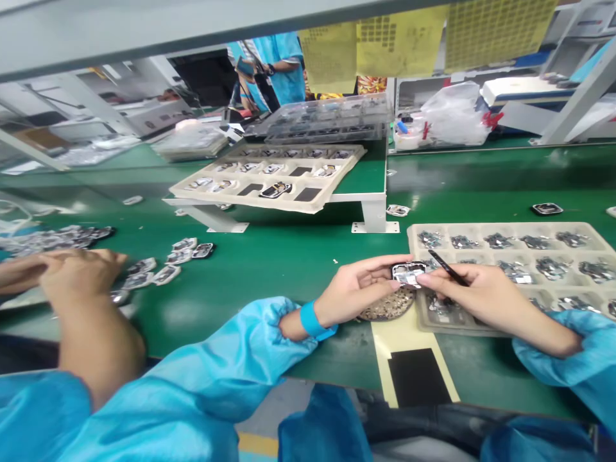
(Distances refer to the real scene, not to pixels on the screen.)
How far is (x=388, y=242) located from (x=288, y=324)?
26.1 cm

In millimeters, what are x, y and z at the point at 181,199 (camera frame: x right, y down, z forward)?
(-218, -75, 420)

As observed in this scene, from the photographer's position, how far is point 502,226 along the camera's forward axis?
289 mm

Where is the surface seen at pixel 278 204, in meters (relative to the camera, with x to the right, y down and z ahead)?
(-0.041, -0.050, 0.307)

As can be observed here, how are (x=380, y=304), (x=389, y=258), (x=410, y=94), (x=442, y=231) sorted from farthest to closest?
(x=410, y=94) > (x=442, y=231) > (x=380, y=304) > (x=389, y=258)

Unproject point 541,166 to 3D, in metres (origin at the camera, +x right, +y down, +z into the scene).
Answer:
(0.784, -0.295, 0.509)

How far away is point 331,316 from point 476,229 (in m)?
0.318

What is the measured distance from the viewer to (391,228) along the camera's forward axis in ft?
1.275

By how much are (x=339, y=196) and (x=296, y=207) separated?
0.069 m

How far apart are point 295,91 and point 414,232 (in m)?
1.395

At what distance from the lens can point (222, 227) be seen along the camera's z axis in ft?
1.734

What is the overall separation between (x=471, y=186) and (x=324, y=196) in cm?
76.6

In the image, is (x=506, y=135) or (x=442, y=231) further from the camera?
(x=506, y=135)

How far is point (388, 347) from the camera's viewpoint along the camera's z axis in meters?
0.254

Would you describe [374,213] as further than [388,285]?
Yes

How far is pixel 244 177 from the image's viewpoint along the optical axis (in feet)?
1.288

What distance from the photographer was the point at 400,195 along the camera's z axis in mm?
767

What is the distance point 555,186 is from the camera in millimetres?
580

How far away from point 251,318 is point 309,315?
3.05 inches

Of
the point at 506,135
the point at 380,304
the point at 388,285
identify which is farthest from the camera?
the point at 506,135

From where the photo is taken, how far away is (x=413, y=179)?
697 millimetres

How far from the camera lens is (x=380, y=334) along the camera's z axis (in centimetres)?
27.1

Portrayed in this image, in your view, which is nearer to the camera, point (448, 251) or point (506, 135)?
point (448, 251)
